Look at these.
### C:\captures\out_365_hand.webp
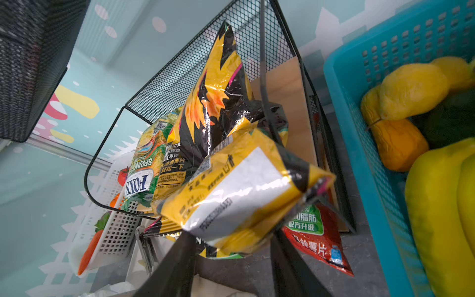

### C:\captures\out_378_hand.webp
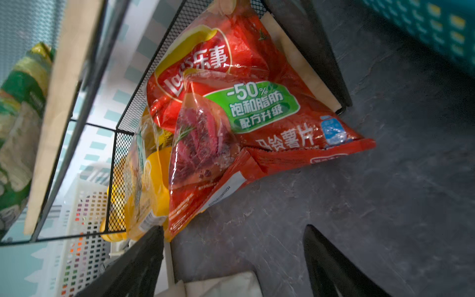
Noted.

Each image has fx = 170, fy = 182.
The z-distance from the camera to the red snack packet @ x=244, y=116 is 4.5 inches.
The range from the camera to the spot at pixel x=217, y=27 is 5.7 inches.
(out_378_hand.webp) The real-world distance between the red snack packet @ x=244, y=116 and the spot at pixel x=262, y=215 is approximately 4.4 inches.
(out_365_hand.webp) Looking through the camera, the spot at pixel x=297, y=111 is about 6.3 inches away.
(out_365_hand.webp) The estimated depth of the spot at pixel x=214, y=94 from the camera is 5.4 inches.
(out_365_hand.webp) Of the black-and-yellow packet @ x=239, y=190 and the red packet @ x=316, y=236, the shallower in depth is the black-and-yellow packet.
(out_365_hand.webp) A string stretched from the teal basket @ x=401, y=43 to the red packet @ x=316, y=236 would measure 10.2 inches.
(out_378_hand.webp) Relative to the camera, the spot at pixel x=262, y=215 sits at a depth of 6.9 inches.
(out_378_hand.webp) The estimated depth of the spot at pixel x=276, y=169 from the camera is 5.8 inches.
